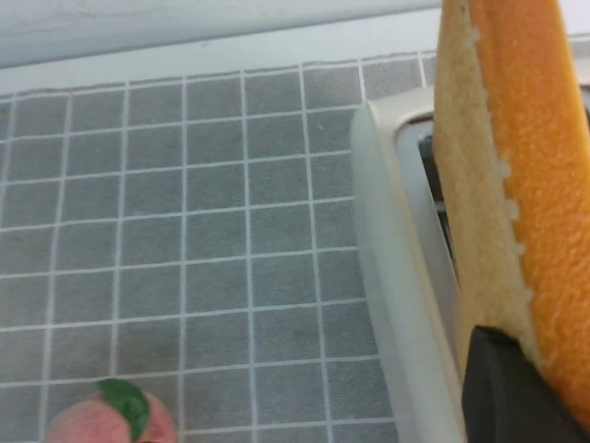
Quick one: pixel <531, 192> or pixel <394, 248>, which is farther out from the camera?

That's pixel <394, 248>.

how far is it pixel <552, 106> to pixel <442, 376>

~12.4 centimetres

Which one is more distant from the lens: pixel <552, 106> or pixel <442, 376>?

That's pixel <442, 376>.

